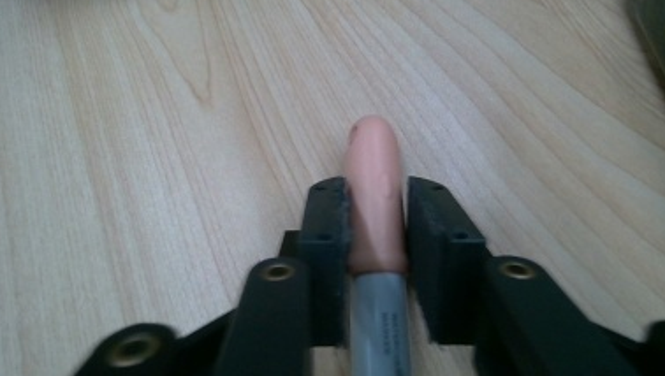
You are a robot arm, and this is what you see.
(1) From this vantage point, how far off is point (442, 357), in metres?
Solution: 0.095 m
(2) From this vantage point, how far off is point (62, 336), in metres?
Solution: 0.104 m
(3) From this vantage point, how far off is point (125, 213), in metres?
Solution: 0.117 m
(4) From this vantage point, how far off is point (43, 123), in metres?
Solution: 0.130 m
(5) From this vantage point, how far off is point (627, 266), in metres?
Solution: 0.106 m
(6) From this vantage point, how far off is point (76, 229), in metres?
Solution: 0.115 m
